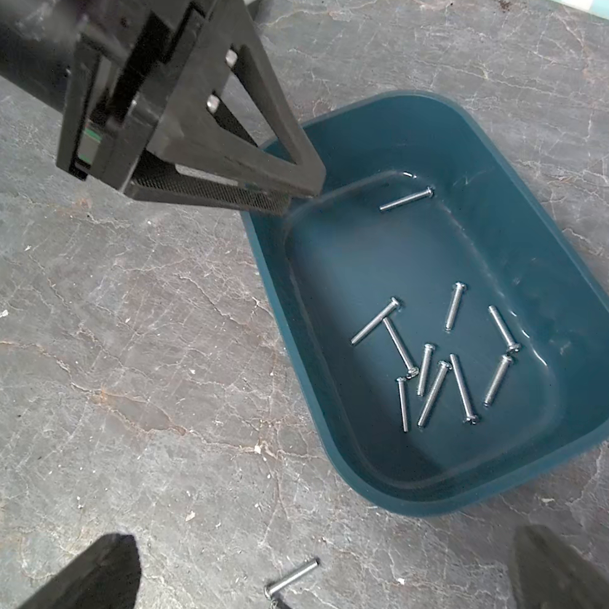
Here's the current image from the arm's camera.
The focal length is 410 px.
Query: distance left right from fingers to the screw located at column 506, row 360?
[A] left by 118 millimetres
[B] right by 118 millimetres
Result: [B] right by 118 millimetres
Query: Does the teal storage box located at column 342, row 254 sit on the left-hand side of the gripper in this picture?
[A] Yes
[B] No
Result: [B] No
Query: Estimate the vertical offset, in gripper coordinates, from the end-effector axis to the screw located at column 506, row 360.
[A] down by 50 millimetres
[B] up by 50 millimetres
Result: [A] down by 50 millimetres
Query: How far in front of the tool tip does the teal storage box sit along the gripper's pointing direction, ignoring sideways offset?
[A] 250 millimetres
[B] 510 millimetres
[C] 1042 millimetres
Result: [A] 250 millimetres
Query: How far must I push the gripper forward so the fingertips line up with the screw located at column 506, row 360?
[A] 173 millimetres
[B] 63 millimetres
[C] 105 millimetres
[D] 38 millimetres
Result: [A] 173 millimetres
